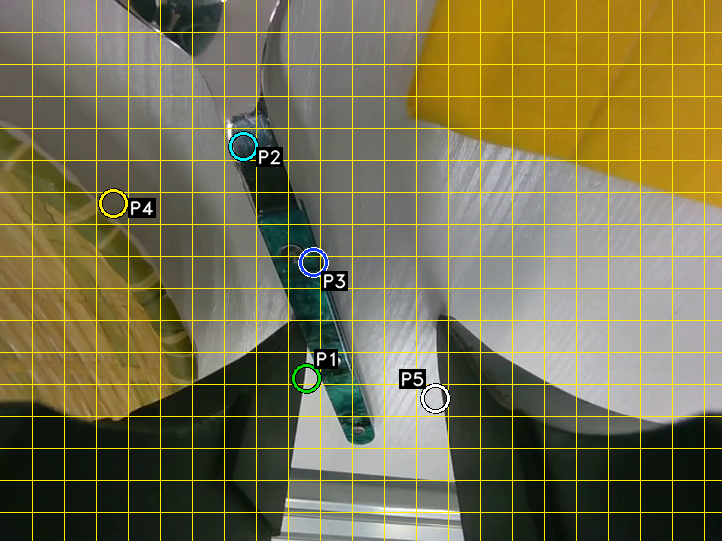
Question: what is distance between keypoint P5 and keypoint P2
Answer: about 0.122 m

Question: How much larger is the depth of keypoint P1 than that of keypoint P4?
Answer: about 0.049 m

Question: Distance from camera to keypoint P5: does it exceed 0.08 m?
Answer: yes

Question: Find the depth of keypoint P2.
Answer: about 0.104 m

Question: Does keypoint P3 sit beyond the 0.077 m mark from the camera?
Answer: yes

